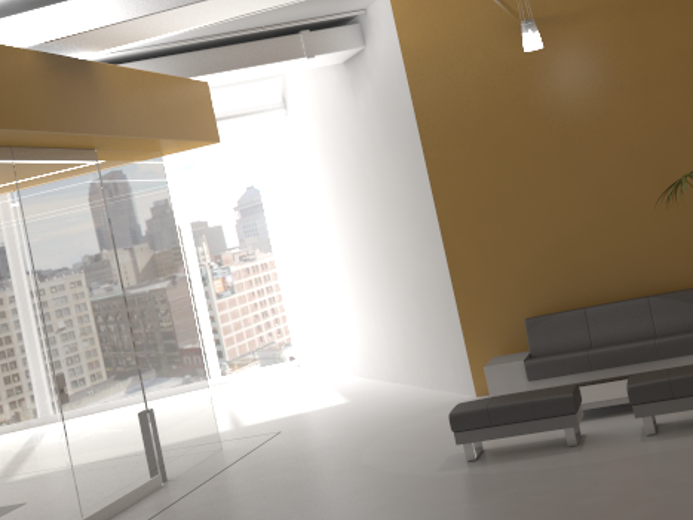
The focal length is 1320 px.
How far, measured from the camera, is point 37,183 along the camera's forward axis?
1128cm

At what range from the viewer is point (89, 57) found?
14.1 metres

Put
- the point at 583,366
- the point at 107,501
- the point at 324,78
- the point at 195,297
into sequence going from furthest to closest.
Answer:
the point at 195,297
the point at 324,78
the point at 583,366
the point at 107,501

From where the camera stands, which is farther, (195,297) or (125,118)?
(195,297)

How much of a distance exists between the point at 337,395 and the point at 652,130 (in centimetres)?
552

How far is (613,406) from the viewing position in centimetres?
1214

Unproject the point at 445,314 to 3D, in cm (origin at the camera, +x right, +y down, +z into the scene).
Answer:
(109, 59, 1482)

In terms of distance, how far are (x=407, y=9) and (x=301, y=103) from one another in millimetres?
4552

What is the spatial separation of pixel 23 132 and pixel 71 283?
1.84 metres

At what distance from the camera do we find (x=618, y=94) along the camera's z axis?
13894 millimetres

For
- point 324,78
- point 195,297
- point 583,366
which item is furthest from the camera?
point 195,297

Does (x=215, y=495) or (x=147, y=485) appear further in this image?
(x=147, y=485)

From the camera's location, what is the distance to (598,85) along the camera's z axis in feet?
45.7

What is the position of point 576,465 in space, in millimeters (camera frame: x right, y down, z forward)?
(1657, 1482, 9878)

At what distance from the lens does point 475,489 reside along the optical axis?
31.9 ft

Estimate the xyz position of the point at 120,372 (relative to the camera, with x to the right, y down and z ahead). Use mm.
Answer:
(-2099, 1042, 12215)

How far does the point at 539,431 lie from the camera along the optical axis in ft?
35.0

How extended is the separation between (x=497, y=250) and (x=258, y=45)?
12.0 feet

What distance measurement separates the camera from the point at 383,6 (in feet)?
48.0

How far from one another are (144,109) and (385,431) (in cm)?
398

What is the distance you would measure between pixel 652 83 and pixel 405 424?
432 cm

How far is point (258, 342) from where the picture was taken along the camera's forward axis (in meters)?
22.1

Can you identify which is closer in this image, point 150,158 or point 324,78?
point 150,158
